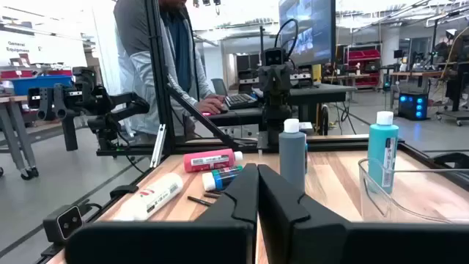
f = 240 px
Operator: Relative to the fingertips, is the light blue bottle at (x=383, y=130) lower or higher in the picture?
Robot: higher
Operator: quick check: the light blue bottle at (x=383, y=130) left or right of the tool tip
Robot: right
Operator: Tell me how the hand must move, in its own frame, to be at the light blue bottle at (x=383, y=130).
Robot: right 27.3 cm, then down 9.8 cm, then forward 32.8 cm
